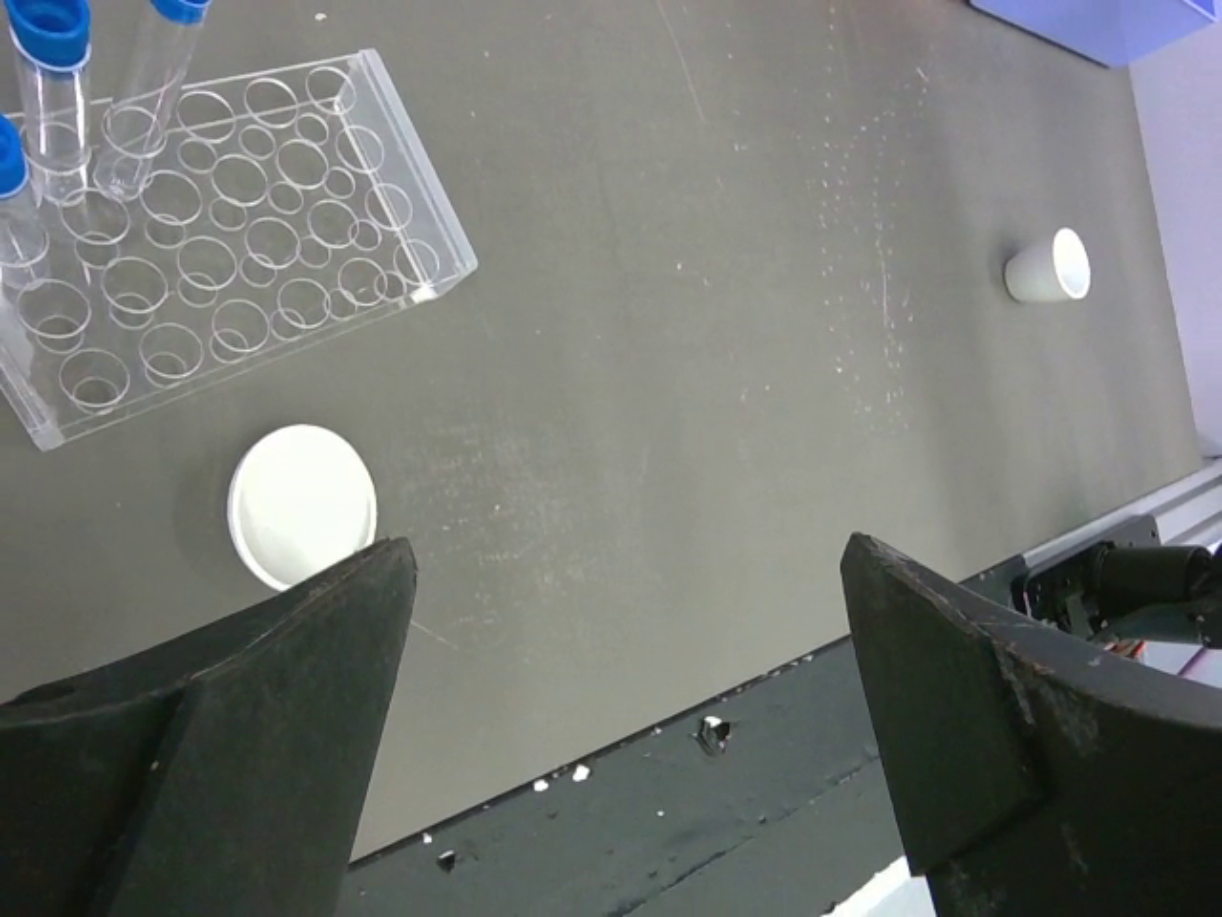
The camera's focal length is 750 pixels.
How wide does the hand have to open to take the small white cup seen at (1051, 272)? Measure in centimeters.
roughly 5.2cm
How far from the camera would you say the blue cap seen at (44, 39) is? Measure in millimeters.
Roughly 145mm from the viewpoint.
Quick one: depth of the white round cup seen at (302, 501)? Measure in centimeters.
Around 22.9cm.
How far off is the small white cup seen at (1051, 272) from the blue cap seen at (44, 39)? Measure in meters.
That's roughly 0.504m.
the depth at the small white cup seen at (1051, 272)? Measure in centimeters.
Approximately 46.8cm.
